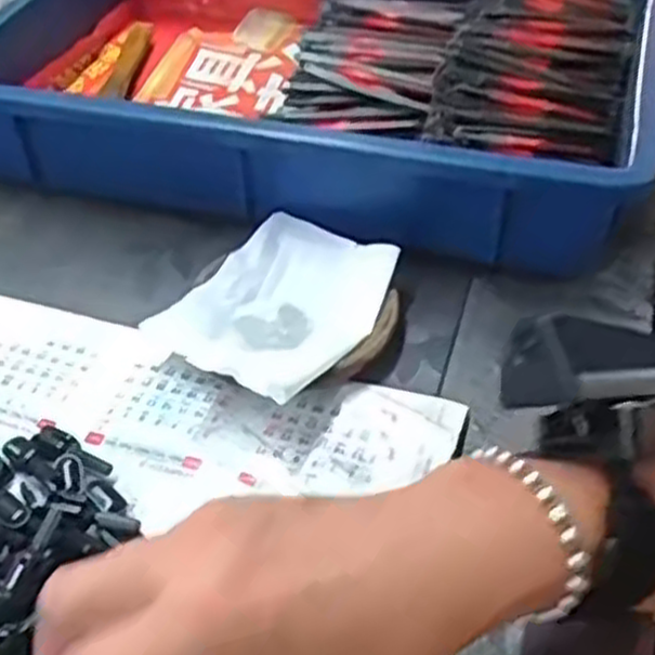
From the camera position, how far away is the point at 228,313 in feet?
1.525

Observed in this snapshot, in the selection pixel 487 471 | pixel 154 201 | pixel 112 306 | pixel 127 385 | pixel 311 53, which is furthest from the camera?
pixel 311 53

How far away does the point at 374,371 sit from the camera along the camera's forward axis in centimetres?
44.1

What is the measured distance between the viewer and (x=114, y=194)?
0.547 meters

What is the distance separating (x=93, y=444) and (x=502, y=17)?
14.62 inches

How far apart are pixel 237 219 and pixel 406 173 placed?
0.384 feet

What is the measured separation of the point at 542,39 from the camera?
21.88 inches

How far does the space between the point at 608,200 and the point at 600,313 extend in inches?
2.67

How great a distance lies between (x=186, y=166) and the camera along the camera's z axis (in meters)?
0.508

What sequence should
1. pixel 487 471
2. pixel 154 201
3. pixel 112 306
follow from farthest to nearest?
1. pixel 154 201
2. pixel 112 306
3. pixel 487 471

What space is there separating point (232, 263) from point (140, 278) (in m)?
0.062

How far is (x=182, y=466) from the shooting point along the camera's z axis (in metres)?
0.401

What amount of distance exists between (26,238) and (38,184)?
0.157 ft

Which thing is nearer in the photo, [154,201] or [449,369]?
[449,369]

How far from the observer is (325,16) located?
0.666m

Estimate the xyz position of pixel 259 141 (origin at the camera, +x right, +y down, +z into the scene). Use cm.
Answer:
(-3.8, -10.2, 47.5)

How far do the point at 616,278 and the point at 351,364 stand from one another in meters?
0.165

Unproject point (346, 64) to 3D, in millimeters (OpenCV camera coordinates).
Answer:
(13, -186, 616)

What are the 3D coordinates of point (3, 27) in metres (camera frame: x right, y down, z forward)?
(-0.224, -0.208, 0.589)

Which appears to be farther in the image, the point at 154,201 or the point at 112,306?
the point at 154,201

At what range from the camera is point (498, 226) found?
0.476m

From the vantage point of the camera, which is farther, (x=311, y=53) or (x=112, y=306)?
(x=311, y=53)

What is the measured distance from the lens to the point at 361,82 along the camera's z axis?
607 millimetres
